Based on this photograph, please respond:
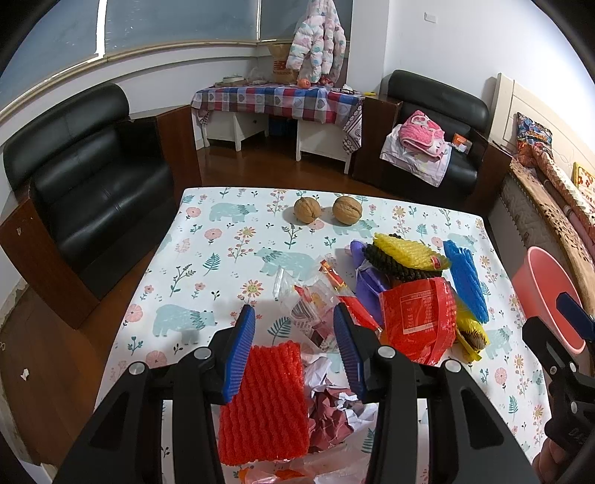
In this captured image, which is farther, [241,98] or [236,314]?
[241,98]

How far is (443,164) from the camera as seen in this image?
967 millimetres

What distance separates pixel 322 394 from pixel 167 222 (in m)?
0.985

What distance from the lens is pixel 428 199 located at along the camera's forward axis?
1164mm

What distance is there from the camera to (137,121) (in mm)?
672

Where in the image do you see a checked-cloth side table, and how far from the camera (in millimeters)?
[279,101], 1217 millimeters

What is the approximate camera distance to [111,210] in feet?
1.987

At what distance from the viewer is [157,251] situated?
0.243 meters

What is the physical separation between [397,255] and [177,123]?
36.33 inches

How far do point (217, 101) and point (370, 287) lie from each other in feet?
5.853

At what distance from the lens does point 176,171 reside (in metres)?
0.827

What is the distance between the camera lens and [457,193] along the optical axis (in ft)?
3.389

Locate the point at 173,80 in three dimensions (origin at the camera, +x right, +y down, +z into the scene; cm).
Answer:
(-88.5, -124.8, 113.6)

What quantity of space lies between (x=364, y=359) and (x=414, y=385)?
0.84 inches

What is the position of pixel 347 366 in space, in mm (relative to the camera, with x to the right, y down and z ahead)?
(21, 47, 85)

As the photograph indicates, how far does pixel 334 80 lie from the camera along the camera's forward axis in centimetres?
131.3

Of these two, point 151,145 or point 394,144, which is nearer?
point 151,145

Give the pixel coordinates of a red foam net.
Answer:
(266, 402)

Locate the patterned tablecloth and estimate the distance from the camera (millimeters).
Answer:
[208,268], 239 millimeters

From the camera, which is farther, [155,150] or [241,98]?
[241,98]
